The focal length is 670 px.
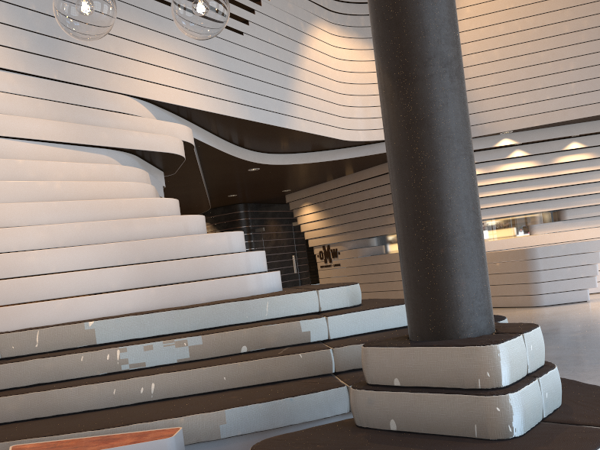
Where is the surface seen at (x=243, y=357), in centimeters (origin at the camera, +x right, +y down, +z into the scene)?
(-37, 86, 433)

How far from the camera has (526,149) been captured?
429 inches

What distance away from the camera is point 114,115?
618 centimetres

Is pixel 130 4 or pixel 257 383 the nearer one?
pixel 257 383

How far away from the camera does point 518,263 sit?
414 inches

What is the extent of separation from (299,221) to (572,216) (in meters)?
5.97

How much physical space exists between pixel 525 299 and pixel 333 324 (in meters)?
6.65

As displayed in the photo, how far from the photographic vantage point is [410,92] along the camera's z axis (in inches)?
115

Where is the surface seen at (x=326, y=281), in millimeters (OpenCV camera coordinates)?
(581, 1235, 14648)

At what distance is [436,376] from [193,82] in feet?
17.5

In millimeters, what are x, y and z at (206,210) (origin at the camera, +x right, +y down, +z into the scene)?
(-2048, -314, 14794)

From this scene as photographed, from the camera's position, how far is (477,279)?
9.47 ft

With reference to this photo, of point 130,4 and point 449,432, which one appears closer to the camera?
point 449,432

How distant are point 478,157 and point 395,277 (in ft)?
9.80

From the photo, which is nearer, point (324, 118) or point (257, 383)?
point (257, 383)

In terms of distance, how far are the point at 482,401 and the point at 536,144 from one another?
29.8 feet

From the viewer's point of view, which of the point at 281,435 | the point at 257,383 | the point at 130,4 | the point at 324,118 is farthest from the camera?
the point at 324,118

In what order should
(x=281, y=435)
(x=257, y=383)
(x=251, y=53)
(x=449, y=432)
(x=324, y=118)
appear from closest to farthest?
(x=449, y=432) < (x=281, y=435) < (x=257, y=383) < (x=251, y=53) < (x=324, y=118)

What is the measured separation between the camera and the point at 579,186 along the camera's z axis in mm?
11124

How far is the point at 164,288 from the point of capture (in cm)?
482

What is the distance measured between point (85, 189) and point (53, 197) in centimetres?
29

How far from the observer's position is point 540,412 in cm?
268

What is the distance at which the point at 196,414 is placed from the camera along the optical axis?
3599 millimetres
